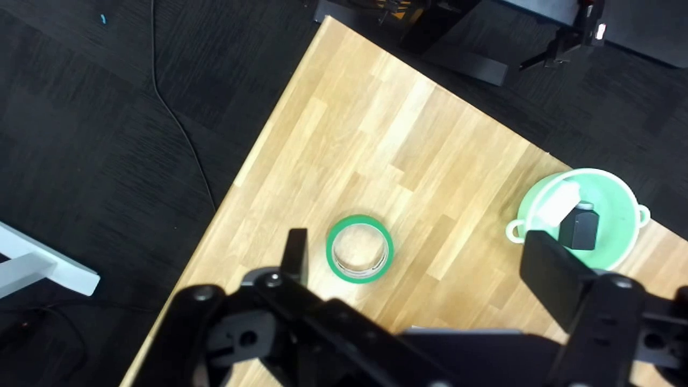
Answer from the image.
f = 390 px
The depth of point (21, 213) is 1.3m.
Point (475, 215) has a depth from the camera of 0.6m.
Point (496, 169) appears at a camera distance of 0.6m.
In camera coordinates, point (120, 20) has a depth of 1.3m.
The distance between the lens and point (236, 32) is 1.3m.
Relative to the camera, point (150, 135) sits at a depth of 1.3m.
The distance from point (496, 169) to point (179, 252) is 1.1m.
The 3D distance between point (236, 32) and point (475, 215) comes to 1.0m.
